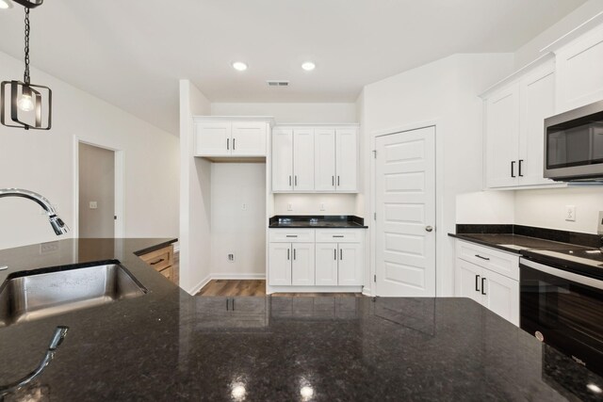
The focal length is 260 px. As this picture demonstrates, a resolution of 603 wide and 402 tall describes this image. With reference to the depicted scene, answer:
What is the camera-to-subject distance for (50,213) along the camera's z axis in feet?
3.32

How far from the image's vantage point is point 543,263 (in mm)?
1585

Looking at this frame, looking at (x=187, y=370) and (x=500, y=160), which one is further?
(x=500, y=160)

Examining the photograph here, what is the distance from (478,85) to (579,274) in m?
2.05

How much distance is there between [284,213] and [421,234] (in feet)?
6.46

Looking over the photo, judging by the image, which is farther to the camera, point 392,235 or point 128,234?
point 128,234

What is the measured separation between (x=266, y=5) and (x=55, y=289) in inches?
89.0

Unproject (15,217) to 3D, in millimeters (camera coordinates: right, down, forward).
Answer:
(-2976, 167, 2656)

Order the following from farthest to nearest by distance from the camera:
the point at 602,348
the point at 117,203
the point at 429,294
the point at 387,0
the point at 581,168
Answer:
the point at 117,203, the point at 429,294, the point at 387,0, the point at 581,168, the point at 602,348

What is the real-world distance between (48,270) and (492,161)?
332 cm

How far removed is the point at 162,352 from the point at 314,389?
330mm

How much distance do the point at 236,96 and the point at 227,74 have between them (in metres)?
0.65

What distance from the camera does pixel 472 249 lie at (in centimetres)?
230

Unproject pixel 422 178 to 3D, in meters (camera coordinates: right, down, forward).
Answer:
(1.33, -0.25, 2.79)

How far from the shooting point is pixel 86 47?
97.8 inches

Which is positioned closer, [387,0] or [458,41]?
[387,0]

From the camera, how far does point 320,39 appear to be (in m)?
2.38

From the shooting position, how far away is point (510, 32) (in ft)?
7.57

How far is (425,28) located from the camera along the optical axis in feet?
7.34

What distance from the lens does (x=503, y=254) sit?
6.25 ft

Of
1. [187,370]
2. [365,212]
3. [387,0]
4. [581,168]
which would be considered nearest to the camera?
[187,370]

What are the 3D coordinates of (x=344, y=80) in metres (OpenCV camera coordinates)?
(0.53, -1.50, 3.18)

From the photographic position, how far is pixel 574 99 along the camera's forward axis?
1.65 metres
